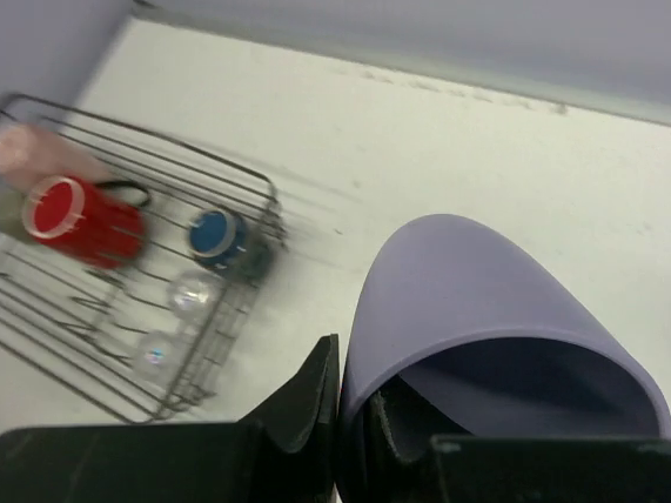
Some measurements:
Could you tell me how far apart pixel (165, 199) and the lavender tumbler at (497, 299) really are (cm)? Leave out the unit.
55.0
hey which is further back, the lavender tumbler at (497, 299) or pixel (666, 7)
pixel (666, 7)
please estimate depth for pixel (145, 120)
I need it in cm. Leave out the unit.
63.8
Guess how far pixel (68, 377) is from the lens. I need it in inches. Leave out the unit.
21.4
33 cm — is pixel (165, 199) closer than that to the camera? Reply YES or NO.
NO
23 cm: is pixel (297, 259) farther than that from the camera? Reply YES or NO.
YES
